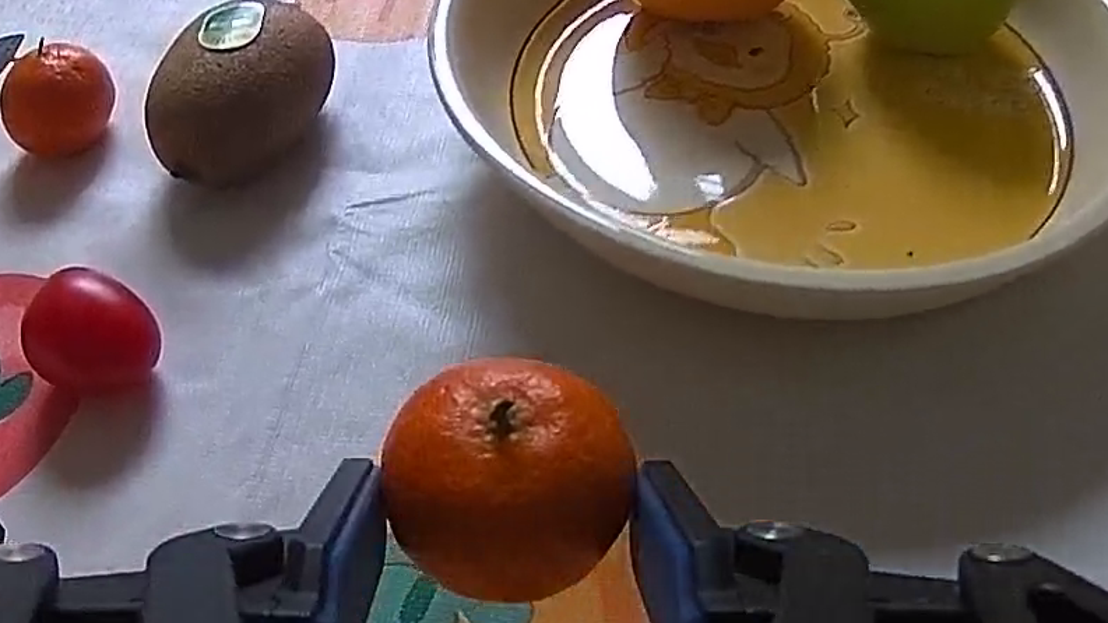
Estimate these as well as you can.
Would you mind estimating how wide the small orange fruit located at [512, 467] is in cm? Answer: About 3.3 cm.
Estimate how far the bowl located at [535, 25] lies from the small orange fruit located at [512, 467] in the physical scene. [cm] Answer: 20.7 cm or so.
